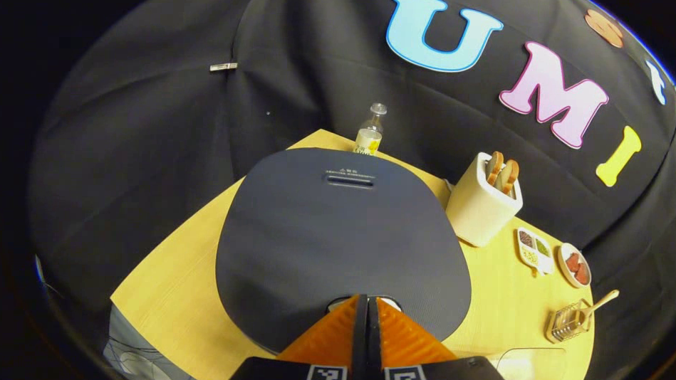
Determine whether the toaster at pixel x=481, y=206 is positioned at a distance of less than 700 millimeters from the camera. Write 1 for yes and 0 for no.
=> 1
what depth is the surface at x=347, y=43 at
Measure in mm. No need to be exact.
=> Its depth is about 589 millimeters.
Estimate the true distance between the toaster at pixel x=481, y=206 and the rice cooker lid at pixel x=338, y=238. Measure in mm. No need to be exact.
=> I get 360 millimeters.
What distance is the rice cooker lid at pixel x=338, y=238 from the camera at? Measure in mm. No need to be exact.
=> Approximately 193 millimeters.
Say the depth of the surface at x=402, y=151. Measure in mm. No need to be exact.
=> Estimated at 755 millimeters.
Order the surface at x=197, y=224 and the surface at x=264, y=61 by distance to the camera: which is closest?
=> Pretty sure it's the surface at x=197, y=224.
